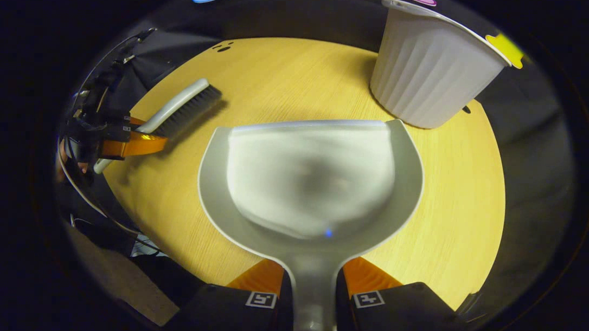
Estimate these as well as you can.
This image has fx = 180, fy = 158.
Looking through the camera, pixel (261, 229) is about fifteen centimetres away.
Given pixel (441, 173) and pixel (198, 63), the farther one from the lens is pixel (198, 63).
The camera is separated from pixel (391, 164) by sixteen centimetres.
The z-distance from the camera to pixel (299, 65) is thirty-seven centimetres.
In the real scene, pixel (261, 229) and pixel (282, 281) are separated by seven centimetres, point to point.
